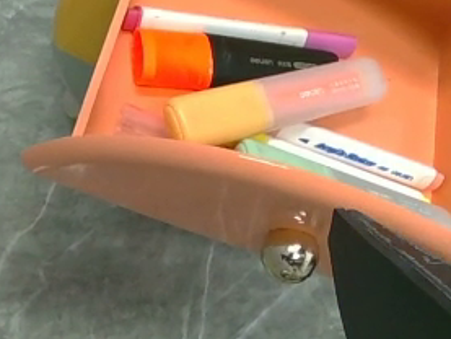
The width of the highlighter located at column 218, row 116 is 0.9 inches.
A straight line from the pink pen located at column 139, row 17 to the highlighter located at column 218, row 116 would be 2.3 inches long.
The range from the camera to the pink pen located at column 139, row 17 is 11.0 inches.
